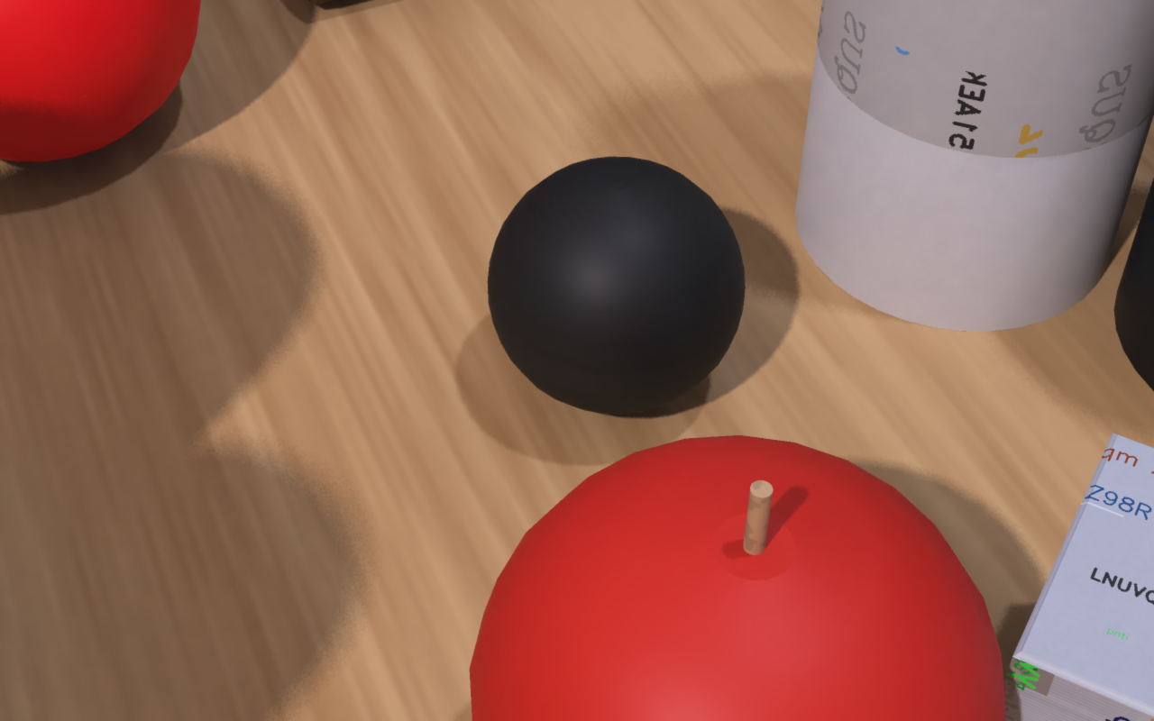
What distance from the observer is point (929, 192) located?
11.32 inches

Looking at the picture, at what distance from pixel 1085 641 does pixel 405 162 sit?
0.177 meters

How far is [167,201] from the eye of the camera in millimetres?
331

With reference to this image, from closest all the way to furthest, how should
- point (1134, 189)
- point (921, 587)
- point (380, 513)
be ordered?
1. point (921, 587)
2. point (380, 513)
3. point (1134, 189)

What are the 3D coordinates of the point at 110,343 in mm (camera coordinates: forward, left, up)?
(303, 83, 3)

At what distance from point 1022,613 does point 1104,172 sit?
0.077 m

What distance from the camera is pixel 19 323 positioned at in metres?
0.307

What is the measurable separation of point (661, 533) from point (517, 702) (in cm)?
2.6

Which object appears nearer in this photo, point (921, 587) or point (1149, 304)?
point (921, 587)

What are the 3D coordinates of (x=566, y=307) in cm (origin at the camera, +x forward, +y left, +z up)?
(26.4, 0.2, 0.8)

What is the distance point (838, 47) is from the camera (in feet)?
0.944

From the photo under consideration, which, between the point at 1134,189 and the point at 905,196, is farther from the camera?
the point at 1134,189

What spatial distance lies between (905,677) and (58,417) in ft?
0.536

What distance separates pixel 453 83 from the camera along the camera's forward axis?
0.358 meters

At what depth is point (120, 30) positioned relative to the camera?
307mm

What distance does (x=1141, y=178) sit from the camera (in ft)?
1.108

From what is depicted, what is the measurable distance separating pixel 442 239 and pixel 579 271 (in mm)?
67

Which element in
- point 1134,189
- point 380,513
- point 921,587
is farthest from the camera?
point 1134,189

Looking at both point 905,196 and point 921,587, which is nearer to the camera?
point 921,587

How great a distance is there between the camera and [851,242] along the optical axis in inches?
12.06

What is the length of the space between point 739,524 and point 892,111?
0.110 m

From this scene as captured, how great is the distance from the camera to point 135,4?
0.308m

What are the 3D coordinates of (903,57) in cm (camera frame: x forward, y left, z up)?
(27.4, -5.3, 4.9)
